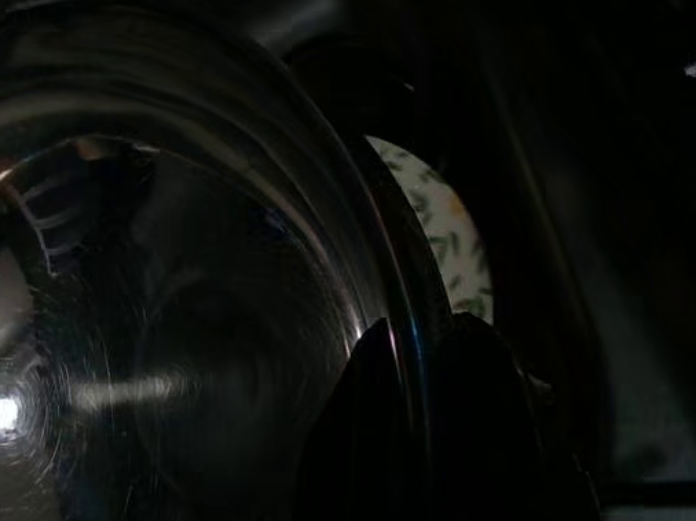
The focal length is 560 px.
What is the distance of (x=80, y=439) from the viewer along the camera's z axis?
150 millimetres

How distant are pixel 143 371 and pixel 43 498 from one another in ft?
0.154

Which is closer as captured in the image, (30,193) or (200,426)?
(200,426)

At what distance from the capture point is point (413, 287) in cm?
8.6

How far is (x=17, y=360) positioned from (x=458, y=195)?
17.4cm

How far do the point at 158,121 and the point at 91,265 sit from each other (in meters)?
0.045

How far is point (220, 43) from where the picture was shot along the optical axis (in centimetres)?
11.8

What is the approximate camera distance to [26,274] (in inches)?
6.39

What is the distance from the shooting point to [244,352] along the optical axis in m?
0.131

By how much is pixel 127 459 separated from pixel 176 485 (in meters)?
0.015

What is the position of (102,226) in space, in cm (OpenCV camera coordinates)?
(-6.5, -0.9, 15.3)

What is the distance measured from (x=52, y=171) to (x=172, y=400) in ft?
0.228

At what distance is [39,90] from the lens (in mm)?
146

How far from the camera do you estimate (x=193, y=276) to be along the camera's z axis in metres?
0.142

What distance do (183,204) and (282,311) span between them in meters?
0.038

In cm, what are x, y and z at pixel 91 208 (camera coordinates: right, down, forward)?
(-6.8, -1.4, 15.4)

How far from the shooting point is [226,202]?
136mm

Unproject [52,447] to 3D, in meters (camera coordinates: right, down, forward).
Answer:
(-0.078, 0.049, 0.153)

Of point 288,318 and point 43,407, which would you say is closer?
point 288,318

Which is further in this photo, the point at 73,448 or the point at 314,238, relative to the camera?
the point at 73,448

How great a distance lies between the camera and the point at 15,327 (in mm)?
163
